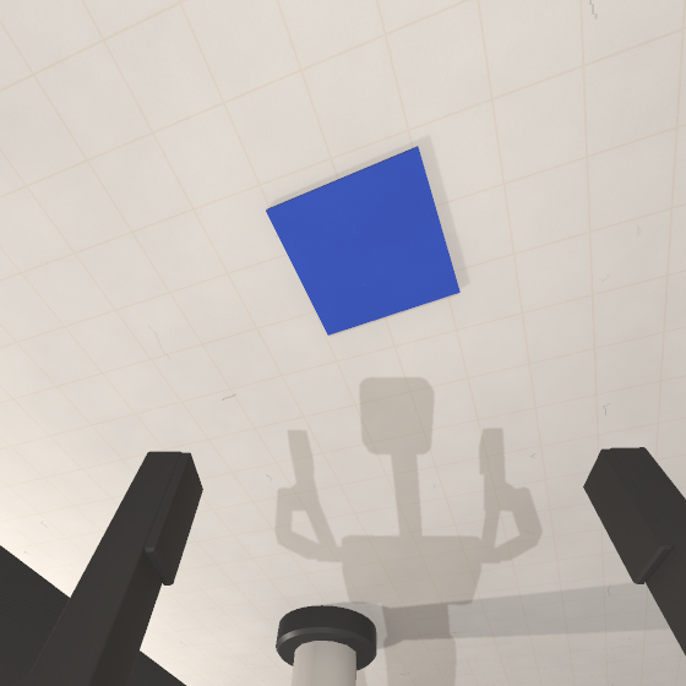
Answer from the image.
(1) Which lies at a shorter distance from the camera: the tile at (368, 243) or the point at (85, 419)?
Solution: the tile at (368, 243)
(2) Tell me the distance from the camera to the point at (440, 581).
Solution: 34.3cm
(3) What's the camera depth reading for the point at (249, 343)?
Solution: 22.4cm
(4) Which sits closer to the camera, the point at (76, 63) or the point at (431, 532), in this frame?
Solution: the point at (76, 63)
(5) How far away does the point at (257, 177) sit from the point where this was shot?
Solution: 17.7cm
